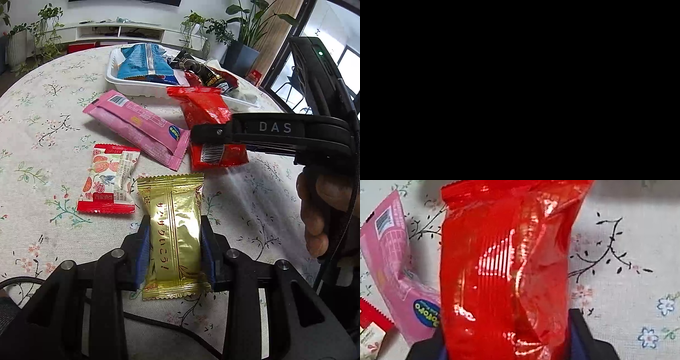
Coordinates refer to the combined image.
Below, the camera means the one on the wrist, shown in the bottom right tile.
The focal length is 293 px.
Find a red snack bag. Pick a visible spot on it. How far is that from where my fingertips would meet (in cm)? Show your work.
Where the fingertips would meet: pixel (513, 323), depth ≈ 12.9 cm
Red snack bag: pixel (510, 284), depth ≈ 9.1 cm
Forward = object depth - fingertip depth = 9.1 - 12.9 = -3.8 cm
Right of the fingertips ≈ -0.1 cm
Down from the fingertips ≈ -2.3 cm
Straight-line distance = √(forward² + right² + down²) = √((-3.8)² + (-0.1)² + (-2.3)²) = 4.4 cm
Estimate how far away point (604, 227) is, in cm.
14.6
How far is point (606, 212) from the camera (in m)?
0.150
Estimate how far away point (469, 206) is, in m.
0.117
